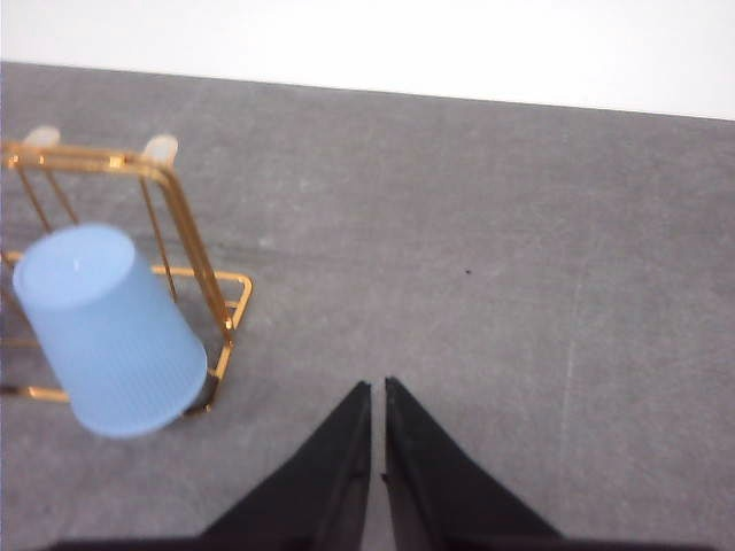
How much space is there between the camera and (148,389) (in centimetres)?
29.5

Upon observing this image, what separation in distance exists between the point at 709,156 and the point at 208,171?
545mm

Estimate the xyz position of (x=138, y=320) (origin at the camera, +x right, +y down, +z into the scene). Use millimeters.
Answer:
(-123, 24, 269)

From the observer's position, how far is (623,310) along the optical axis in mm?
433

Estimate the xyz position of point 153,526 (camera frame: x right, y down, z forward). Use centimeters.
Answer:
(-13.6, 15.3, 31.7)

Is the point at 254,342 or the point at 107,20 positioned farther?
the point at 107,20

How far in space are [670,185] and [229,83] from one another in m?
0.526

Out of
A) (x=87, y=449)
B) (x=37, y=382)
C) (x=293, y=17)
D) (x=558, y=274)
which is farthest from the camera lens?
(x=293, y=17)

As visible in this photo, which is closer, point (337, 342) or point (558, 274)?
point (337, 342)

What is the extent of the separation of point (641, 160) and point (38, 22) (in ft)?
2.444

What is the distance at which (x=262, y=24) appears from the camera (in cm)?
61.5

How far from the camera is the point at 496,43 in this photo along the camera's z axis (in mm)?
592

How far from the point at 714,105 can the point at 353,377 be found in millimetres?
544

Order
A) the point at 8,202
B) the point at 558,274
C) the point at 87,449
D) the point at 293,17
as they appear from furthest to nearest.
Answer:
the point at 293,17, the point at 8,202, the point at 558,274, the point at 87,449

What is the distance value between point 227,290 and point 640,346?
33.6cm

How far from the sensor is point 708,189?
21.25 inches

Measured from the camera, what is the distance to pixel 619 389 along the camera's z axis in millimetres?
385

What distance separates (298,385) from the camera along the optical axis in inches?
15.06

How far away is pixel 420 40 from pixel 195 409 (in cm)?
46.9

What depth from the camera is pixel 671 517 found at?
32.7cm

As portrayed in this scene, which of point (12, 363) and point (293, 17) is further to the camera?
point (293, 17)

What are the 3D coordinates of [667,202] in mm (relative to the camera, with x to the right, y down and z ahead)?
(292, -72, 526)

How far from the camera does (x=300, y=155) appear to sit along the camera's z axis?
1.851 feet
